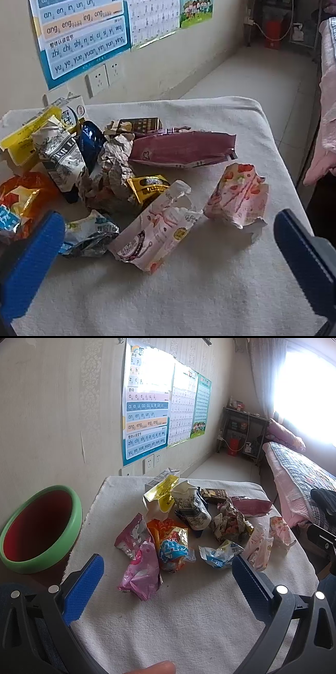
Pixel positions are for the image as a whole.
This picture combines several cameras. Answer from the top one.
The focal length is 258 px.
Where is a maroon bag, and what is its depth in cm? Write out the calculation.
Position in the image: (182, 149)
Edges: (182, 168), (185, 129)
Apparent size = √((185 - 182)² + (168 - 129)²) = 39 px
Actual size ≈ 5.2 cm
Depth = focal length × actual size / apparent size = 258 × 5.2 / 39 = 34.4 cm
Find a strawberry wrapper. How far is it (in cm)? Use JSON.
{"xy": [238, 197], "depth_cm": 27.2}
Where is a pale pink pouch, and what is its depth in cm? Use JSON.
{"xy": [156, 234], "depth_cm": 24.2}
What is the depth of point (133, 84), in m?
1.060
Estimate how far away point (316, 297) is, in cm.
6.3
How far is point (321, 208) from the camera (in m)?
0.407
